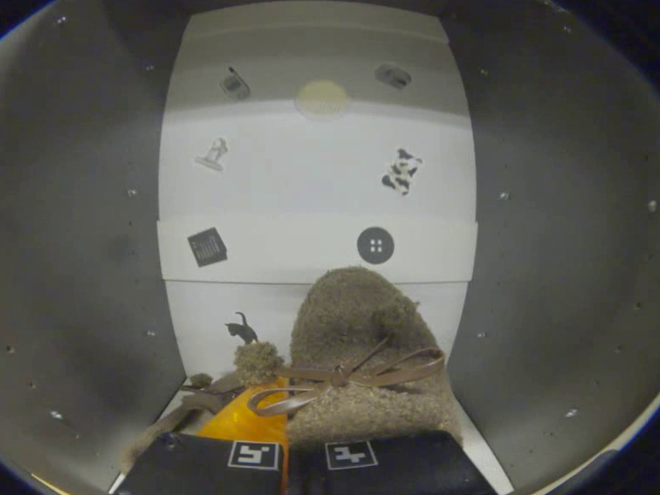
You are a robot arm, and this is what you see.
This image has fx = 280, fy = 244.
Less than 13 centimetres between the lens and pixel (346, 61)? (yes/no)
No
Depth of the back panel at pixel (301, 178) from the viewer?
About 27.3 centimetres
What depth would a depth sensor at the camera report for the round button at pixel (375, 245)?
About 28.6 centimetres
